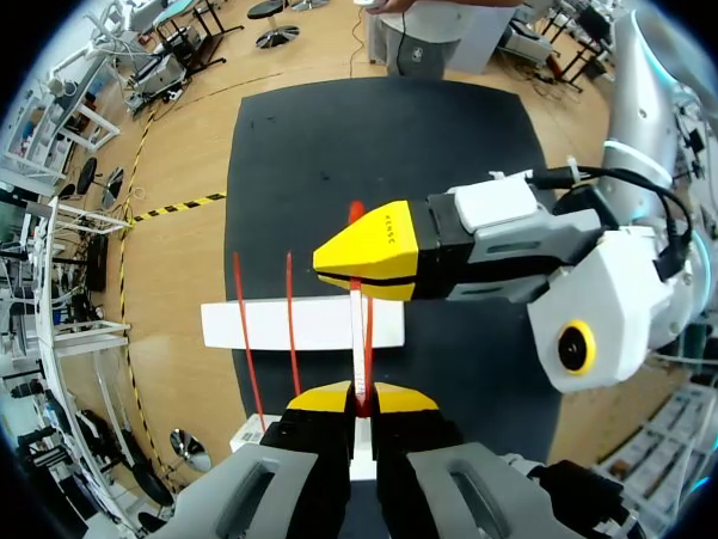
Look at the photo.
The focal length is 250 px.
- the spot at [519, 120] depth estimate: 429 mm
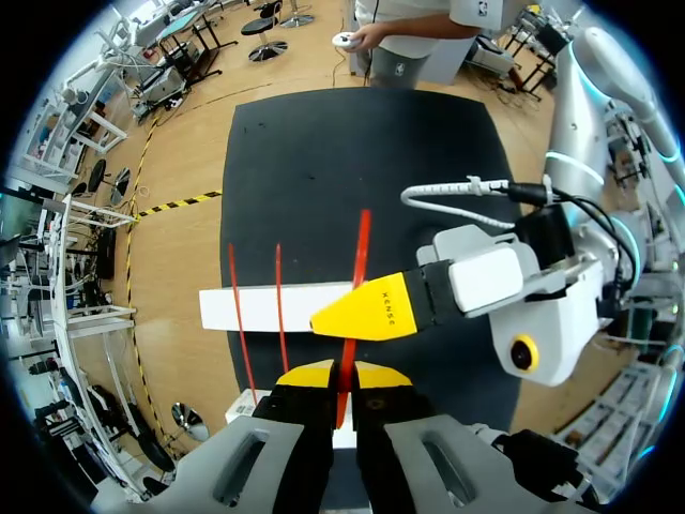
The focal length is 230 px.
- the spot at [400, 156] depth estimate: 424 mm
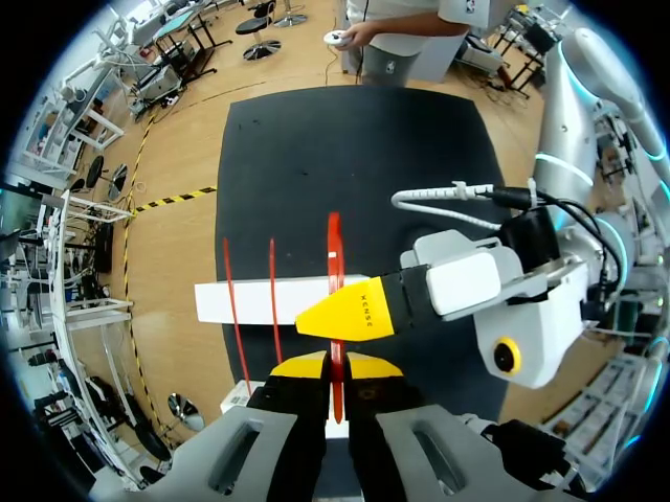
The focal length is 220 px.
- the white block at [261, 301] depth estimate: 300 mm
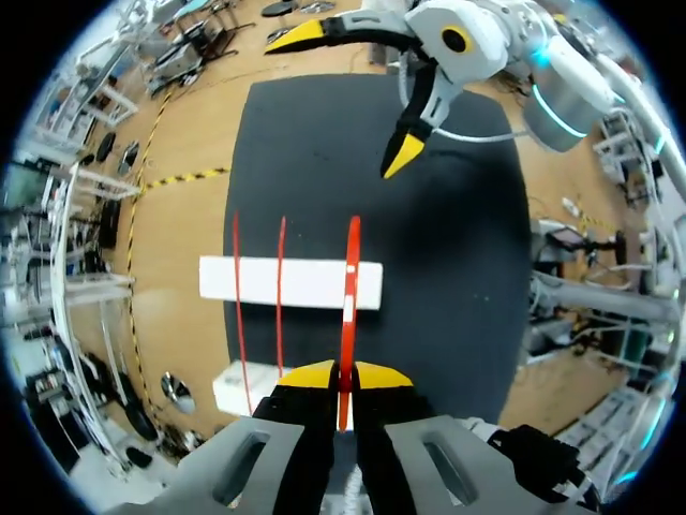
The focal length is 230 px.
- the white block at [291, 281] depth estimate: 302 mm
